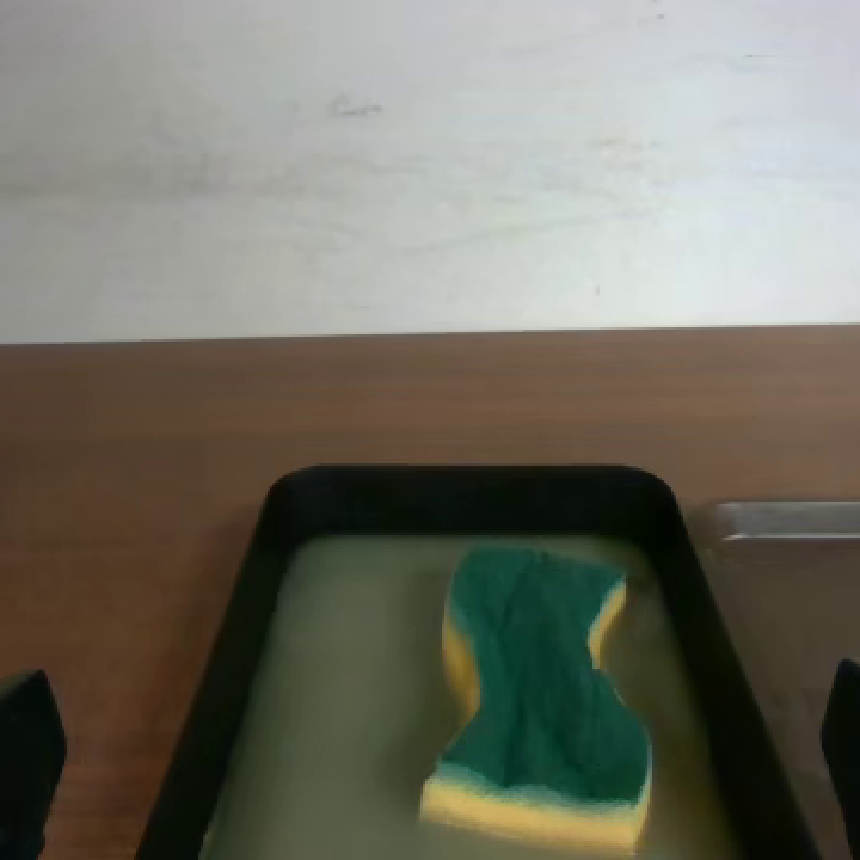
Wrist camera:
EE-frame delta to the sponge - 3.1 centimeters right, 12.7 centimeters down, 9.9 centimeters forward
